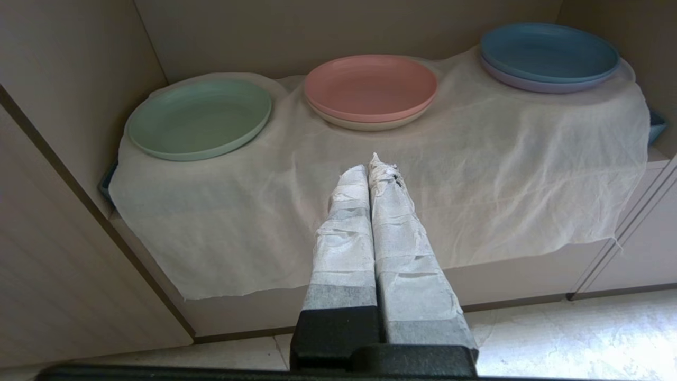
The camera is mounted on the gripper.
1. Does the photo show a blue plate?
yes
2. The pink plate is how far from the camera? Report lengths in metres. Tell me briefly.
0.517 m from the camera.
3. What's the range from the camera to the surface at x=563, y=109? Report lengths in metres. Tell me briefly.
Looks like 0.450 m.
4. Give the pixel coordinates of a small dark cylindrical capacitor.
This image doesn't seem to have a small dark cylindrical capacitor in it.
